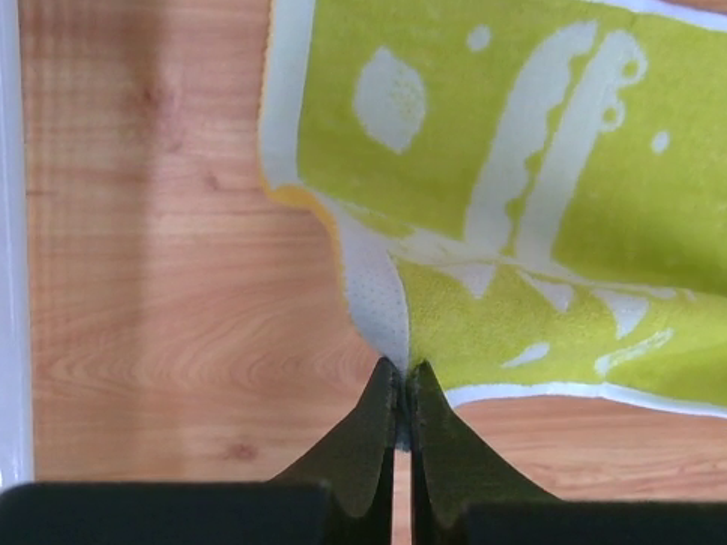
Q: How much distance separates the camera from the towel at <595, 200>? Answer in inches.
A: 10.5in.
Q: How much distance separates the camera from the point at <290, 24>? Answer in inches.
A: 8.7in.
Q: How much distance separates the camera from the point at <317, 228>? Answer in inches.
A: 10.1in.
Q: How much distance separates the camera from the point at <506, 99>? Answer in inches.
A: 9.5in.
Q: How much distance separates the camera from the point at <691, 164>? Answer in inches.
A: 10.5in.
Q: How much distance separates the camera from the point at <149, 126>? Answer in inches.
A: 9.0in.
